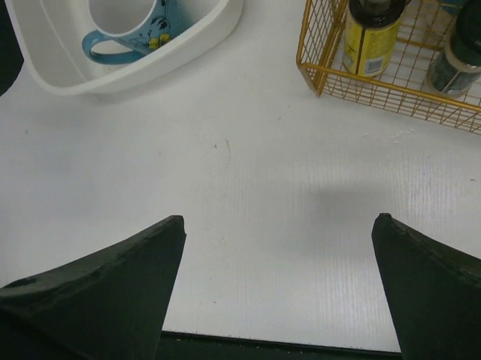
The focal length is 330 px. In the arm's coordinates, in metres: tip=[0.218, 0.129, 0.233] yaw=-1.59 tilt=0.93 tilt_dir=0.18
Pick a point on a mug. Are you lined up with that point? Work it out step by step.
Mug: pixel (148, 18)
Spot straight below the gripper: (330, 204)
Error right in the image ≈ -0.153 m
Error up in the image ≈ 0.175 m
Image right, in the arm's axes = (cos(yaw), sin(yaw)) = (cos(-1.59), sin(-1.59)) = (-0.019, -1.000)
Image up, in the arm's axes = (-sin(yaw), cos(yaw)) = (1.000, -0.019)
Move = error right · image right + error up · image up = -0.153 · (-0.019, -1.000) + 0.175 · (1.000, -0.019) = (0.178, 0.150) m
Target = tip + move = (0.218, 0.129) + (0.178, 0.150) = (0.396, 0.279) m
Distance to move = √(0.178² + 0.150²) = 0.233 m
Lined up (within 0.02 m)? 0.233 ≥ 0.02, so no
